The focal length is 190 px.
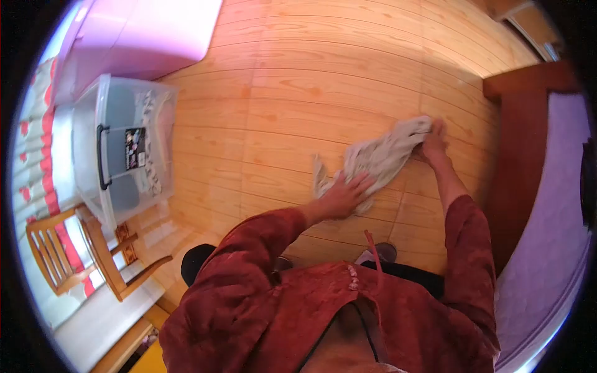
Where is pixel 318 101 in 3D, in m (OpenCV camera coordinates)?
(0.036, -0.236, 0.494)

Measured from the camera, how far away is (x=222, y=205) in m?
0.67

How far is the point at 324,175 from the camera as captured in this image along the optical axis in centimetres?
54.0

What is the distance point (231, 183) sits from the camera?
24.89 inches

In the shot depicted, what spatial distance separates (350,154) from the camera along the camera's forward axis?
0.49m

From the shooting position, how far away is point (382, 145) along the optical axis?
461mm

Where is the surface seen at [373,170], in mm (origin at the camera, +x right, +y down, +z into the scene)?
(179, -42, 477)

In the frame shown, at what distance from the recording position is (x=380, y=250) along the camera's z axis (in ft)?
1.76

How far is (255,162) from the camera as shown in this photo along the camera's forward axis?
1.914 ft

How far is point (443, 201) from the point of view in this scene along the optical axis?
1.062ft

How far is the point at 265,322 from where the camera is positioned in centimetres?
17.4

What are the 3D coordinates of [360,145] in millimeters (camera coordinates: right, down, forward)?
(146, -106, 479)
